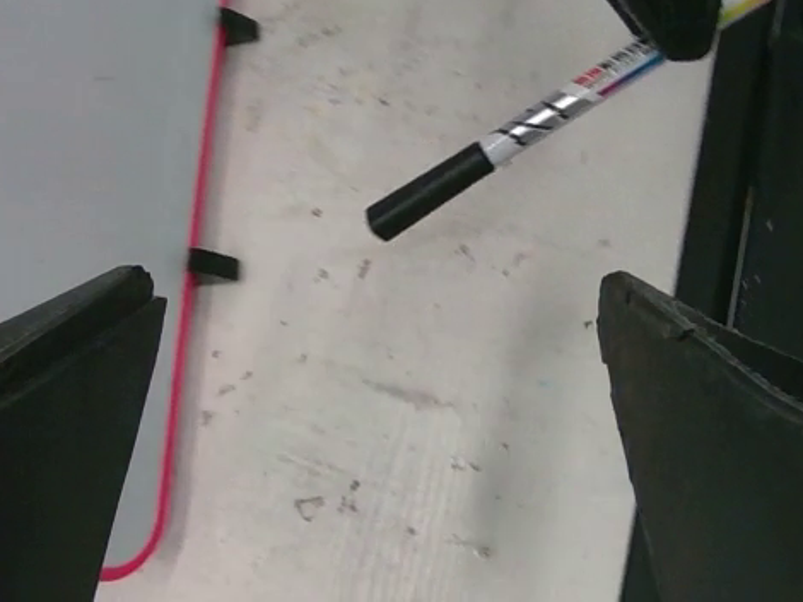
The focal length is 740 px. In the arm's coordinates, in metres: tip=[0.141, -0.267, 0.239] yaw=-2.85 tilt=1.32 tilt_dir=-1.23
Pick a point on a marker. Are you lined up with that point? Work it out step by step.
Marker: pixel (486, 156)
Where the gripper would land if it went straight down: (487, 433)
Gap right in the picture ≈ 0.018 m
Gap up in the picture ≈ 0.058 m
Picture right, in the arm's axes = (cos(yaw), sin(yaw)) = (cos(-2.85), sin(-2.85)) = (-0.958, -0.287)
Picture up, in the arm's axes = (-sin(yaw), cos(yaw)) = (0.287, -0.958)
Move = gap right × picture right + gap up × picture up = 0.018 × (-0.958, -0.287) + 0.058 × (0.287, -0.958) = (-0.001, -0.061) m
Target = tip + move = (0.141, -0.267) + (-0.001, -0.061) = (0.140, -0.328) m
Distance to move = √((-0.001)² + (-0.061)²) = 0.061 m
Lined up (within 0.02 m)? 0.061 ≥ 0.02, so no
